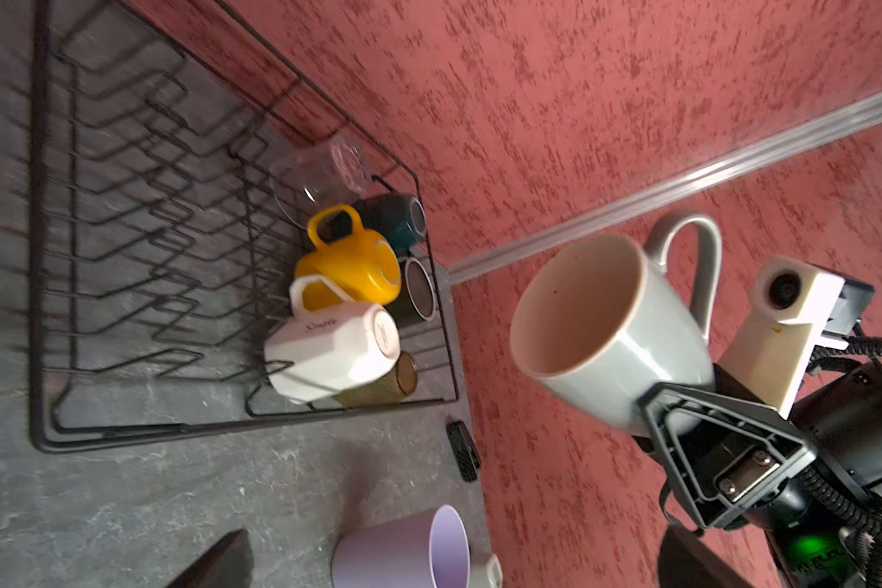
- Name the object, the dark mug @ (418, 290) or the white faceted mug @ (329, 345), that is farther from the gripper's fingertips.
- The dark mug
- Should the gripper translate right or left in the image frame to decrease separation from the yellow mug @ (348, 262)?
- Left
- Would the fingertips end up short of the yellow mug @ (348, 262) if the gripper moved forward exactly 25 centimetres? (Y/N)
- Y
